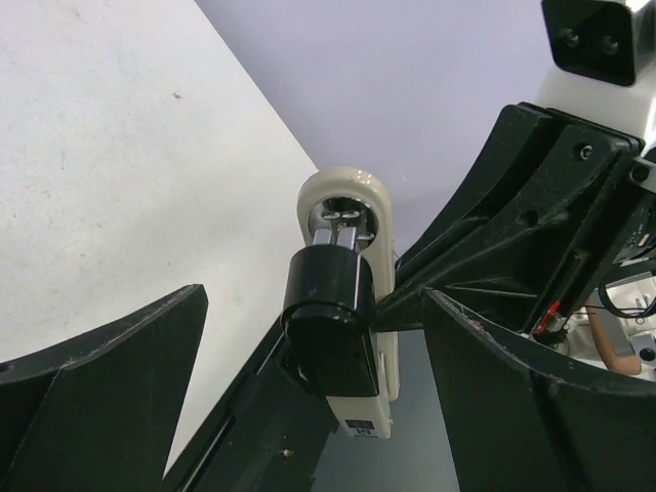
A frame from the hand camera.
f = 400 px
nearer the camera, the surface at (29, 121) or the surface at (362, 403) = surface at (362, 403)
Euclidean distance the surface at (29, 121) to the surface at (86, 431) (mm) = 438
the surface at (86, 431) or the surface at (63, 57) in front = surface at (86, 431)
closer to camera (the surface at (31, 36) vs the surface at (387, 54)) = surface at (31, 36)
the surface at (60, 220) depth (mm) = 387
